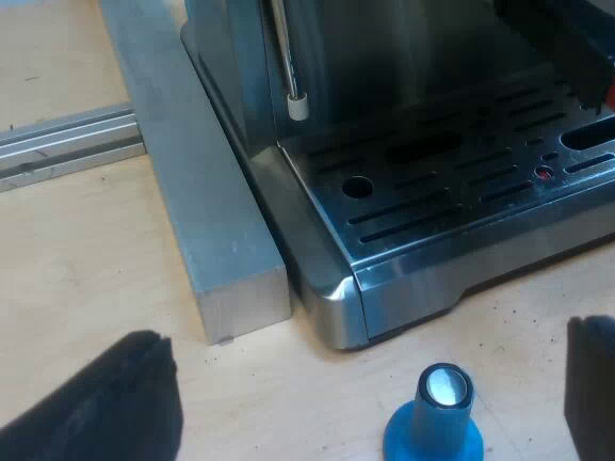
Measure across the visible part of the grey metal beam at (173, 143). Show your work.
Actual size ≈ 5.1 cm
Endpoints: (146, 152), (221, 128)
Apparent size = √((221 - 146)² + (152 - 128)²) = 79 px
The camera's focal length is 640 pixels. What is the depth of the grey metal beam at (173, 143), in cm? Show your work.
Depth = focal length × actual size / apparent size = 640 × 5.1 / 79 = 41.3 cm
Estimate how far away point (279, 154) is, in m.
0.412
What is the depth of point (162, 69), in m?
0.483
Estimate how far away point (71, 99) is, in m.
0.540
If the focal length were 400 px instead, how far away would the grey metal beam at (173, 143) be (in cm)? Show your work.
Depth = focal length × actual size / apparent size = 400 × 5.1 / 79 = 25.8 cm
